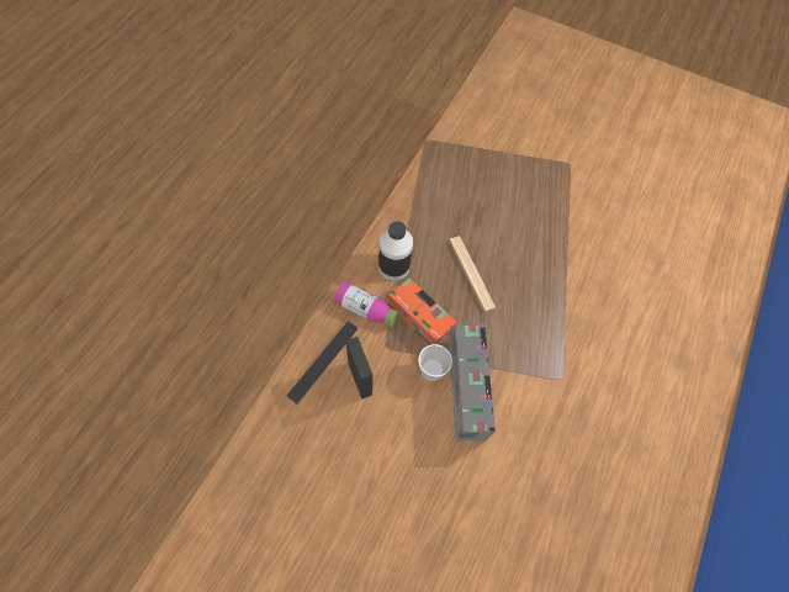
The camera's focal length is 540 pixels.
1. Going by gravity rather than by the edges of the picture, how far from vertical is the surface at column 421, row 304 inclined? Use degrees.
90
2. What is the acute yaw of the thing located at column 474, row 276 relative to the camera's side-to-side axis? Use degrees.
69
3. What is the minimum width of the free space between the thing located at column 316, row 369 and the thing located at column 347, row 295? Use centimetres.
1.9
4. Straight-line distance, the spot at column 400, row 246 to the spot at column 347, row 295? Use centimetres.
13.1
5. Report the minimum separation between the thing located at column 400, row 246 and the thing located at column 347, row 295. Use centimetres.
5.5
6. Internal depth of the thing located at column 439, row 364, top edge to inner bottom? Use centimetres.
5.0
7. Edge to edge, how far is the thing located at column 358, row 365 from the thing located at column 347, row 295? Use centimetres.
7.1
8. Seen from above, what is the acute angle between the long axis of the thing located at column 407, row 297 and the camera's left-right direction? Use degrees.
46
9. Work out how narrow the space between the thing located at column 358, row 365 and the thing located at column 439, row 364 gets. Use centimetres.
8.6
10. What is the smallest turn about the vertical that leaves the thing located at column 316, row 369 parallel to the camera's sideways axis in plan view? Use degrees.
55
